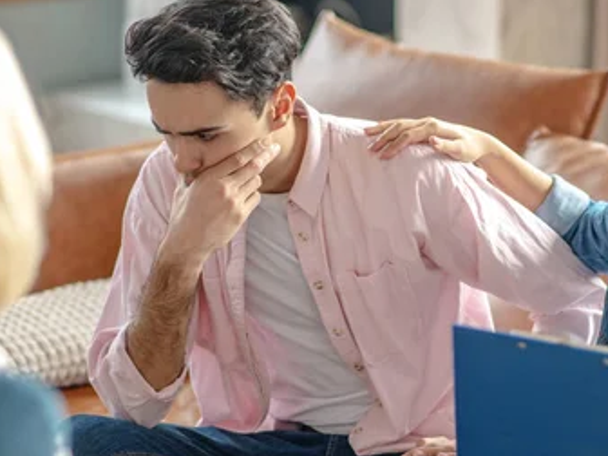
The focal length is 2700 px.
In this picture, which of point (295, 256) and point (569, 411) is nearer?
point (569, 411)

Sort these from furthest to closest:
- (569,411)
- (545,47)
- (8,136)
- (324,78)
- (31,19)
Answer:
(31,19) → (545,47) → (324,78) → (569,411) → (8,136)

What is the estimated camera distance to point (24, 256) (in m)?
1.99

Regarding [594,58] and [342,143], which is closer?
[342,143]

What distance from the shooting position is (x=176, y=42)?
3247 mm

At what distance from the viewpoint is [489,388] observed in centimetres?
277

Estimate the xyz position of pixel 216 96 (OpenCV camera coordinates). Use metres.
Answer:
(-0.11, -0.16, 3.29)

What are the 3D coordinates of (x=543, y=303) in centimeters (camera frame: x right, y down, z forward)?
(32, 10, 356)

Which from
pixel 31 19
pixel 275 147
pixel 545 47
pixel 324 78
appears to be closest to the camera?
pixel 275 147

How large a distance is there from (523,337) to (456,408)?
0.18 m

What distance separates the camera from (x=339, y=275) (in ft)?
11.7

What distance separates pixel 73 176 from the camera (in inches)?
188

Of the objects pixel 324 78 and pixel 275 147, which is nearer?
pixel 275 147

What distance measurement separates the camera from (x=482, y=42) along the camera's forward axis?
594 centimetres

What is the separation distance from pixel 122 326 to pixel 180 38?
1.57 ft

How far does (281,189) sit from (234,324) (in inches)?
7.5

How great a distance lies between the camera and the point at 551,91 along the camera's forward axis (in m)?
4.36

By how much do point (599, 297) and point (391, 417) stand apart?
1.09 ft

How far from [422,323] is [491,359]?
2.87 feet

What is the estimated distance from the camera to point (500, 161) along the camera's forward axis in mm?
3577

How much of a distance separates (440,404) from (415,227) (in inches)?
10.0

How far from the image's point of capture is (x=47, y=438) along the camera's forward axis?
177cm

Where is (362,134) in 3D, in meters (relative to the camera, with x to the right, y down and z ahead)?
(0.08, -0.12, 3.61)
